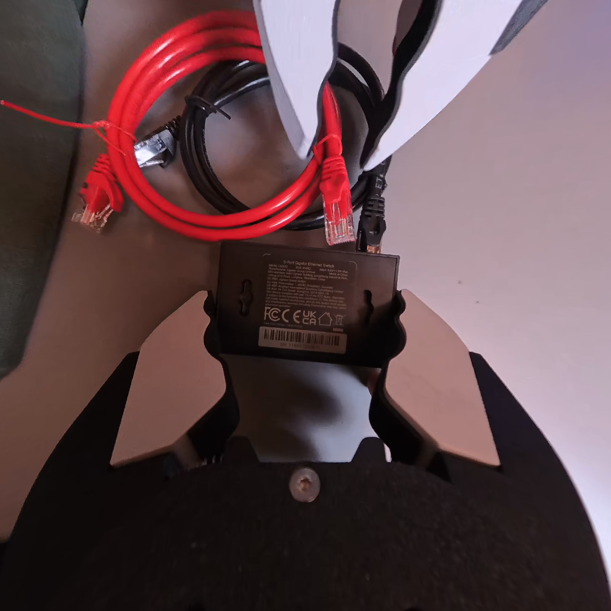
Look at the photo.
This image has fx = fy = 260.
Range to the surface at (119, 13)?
Measured from the camera, the surface at (119, 13) is 0.163m away.
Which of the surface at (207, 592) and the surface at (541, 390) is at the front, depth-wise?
The nearer to the camera, of the surface at (207, 592) and the surface at (541, 390), is the surface at (207, 592).
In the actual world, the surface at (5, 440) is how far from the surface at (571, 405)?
The actual distance between the surface at (5, 440) and the surface at (571, 405) is close to 0.319m.
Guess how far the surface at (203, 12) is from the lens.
The estimated depth of the surface at (203, 12) from the camera is 0.161m.
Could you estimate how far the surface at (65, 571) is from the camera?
Relative to the camera, the surface at (65, 571) sits at a depth of 0.043m.
